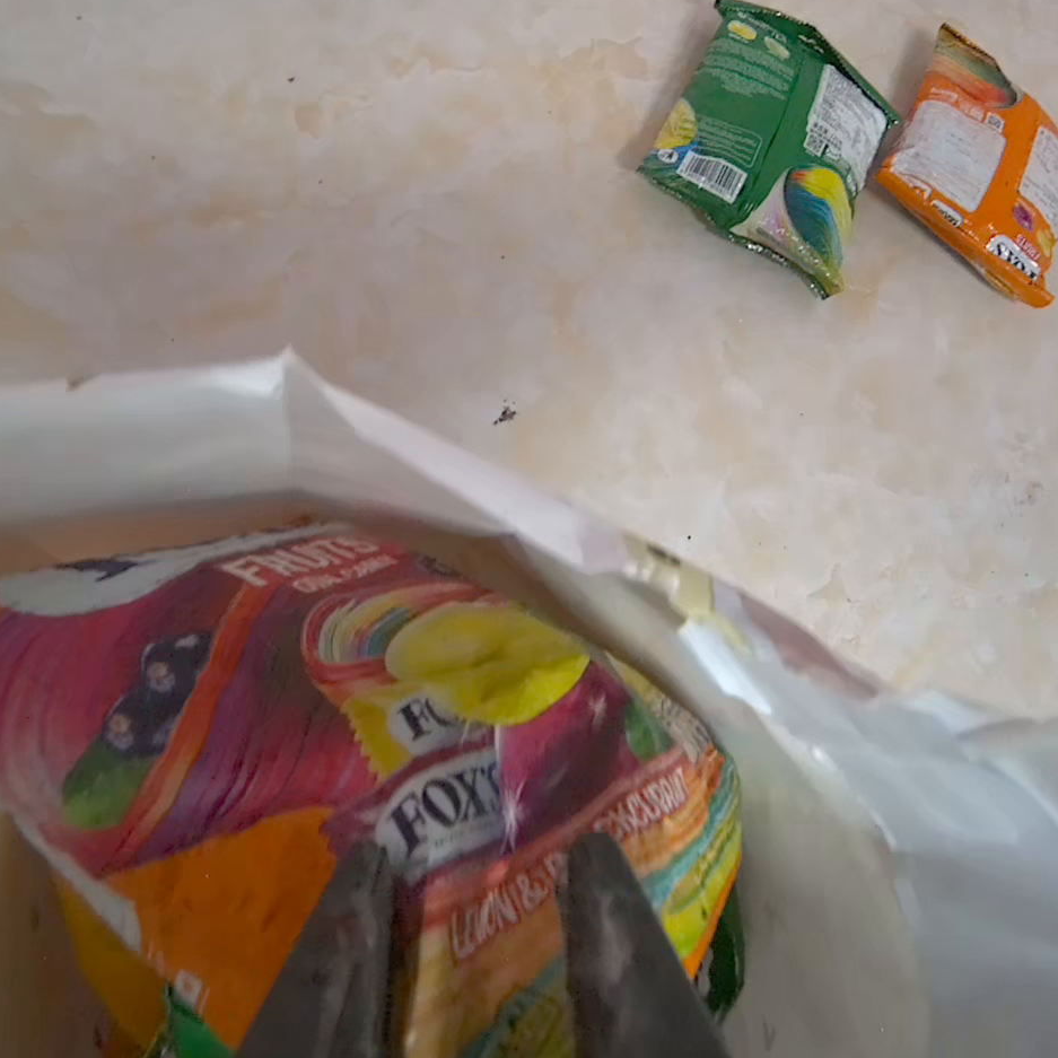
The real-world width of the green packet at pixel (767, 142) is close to 12.3 centimetres.
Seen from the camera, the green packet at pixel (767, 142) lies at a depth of 43.3 centimetres.
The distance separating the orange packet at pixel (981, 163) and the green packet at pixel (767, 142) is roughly 16.2 centimetres.
